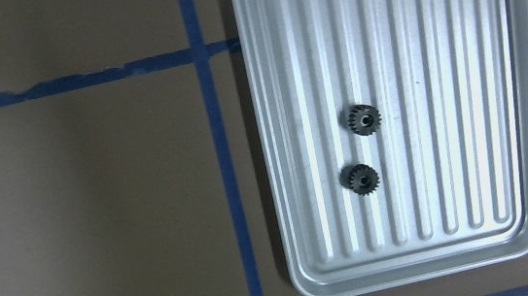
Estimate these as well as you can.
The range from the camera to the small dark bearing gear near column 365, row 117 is 325 mm.
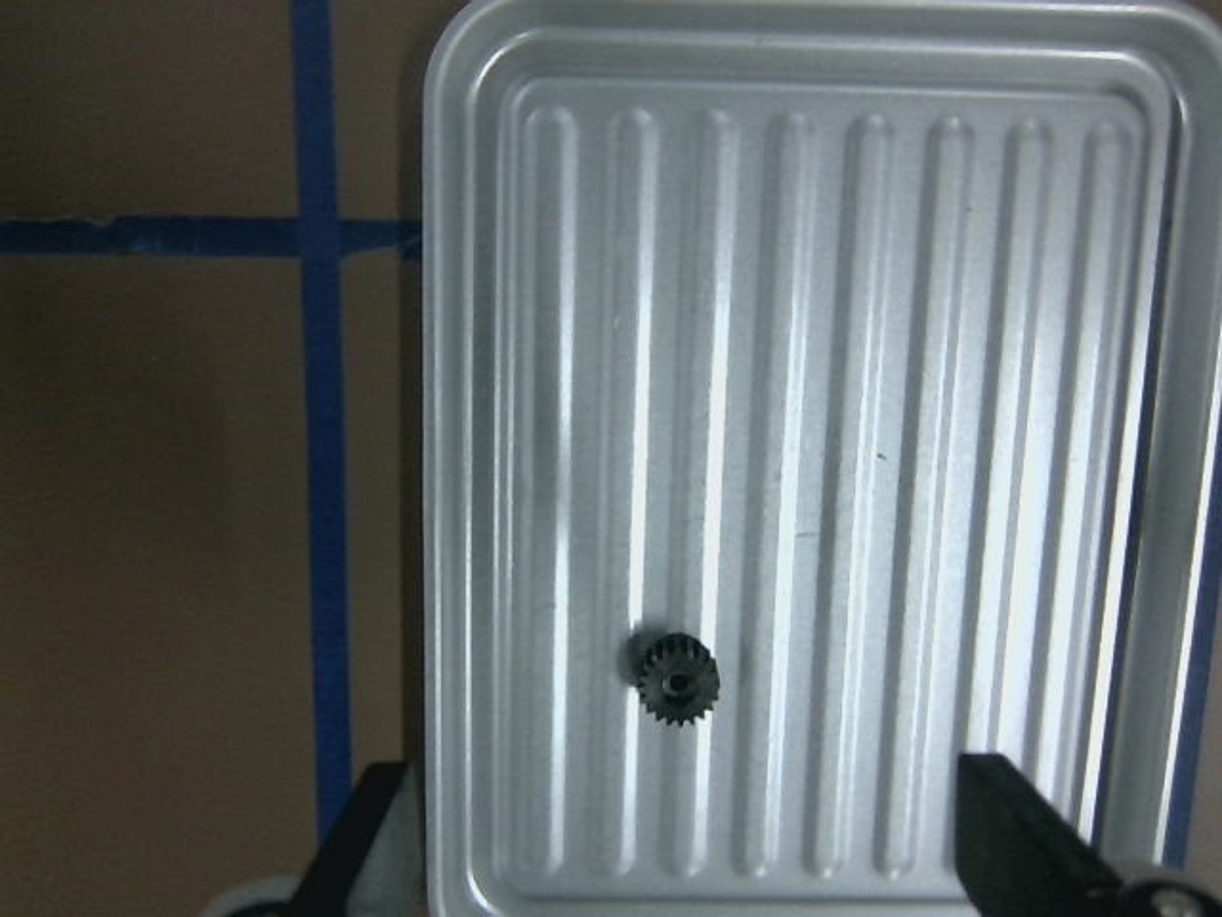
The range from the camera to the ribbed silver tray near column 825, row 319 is 230 mm.
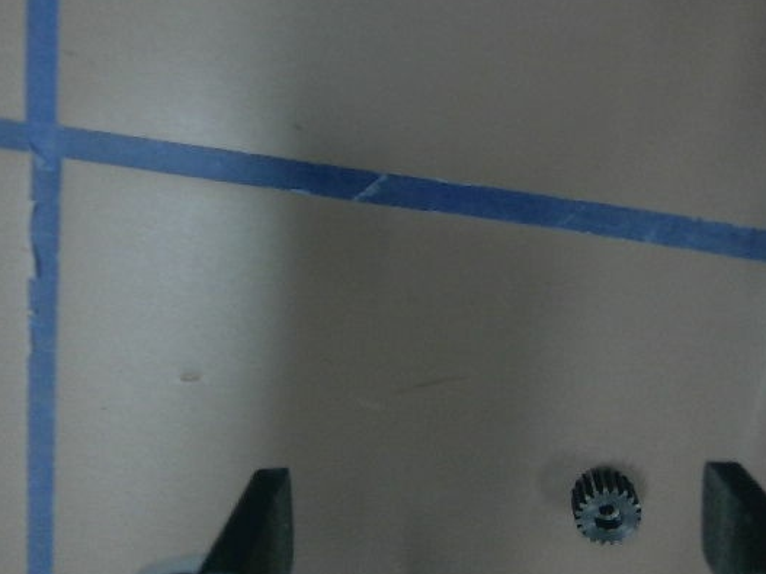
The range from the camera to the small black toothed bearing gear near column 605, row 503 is 217 mm.
